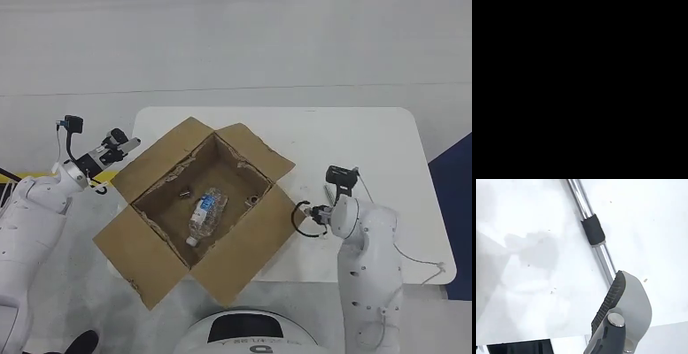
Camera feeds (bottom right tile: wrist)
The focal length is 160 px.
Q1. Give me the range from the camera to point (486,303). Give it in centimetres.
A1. 22.8 cm

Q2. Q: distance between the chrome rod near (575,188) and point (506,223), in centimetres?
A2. 9.3 cm

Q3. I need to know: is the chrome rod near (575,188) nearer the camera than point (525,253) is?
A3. Yes

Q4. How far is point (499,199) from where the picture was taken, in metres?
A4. 0.174 m

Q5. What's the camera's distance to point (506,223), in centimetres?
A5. 18.7 cm

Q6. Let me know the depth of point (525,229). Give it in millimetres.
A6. 195 mm

